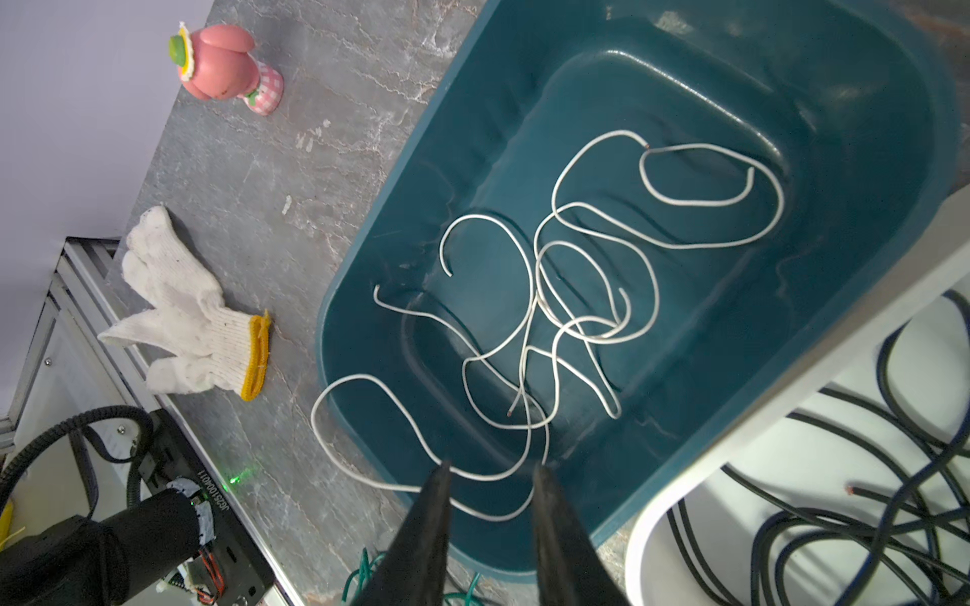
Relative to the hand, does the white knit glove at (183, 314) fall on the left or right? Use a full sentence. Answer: With the gripper as reference, the white knit glove at (183, 314) sits to the left.
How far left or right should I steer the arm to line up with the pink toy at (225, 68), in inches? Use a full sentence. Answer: To line the gripper up with the pink toy at (225, 68), it needs to move 6.9 inches to the left.
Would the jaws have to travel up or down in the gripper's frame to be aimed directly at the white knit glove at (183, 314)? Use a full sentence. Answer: For pointing at the white knit glove at (183, 314), the required vertical shift in the gripper's frame is down.
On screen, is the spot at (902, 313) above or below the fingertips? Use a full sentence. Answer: The spot at (902, 313) appears above the fingertips in the 2D image.
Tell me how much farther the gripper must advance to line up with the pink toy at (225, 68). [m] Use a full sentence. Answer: Moving straight along its axis, the tool tip reaches the level of the pink toy at (225, 68) after 0.207 meters.
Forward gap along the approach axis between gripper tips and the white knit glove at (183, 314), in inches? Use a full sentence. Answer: Counting only the direction the gripper points, the white knit glove at (183, 314) is ahead of the jaw tips by 7.7 inches.
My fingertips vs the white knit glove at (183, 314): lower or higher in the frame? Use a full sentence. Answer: In the frame, the fingertips appear lower than the white knit glove at (183, 314).
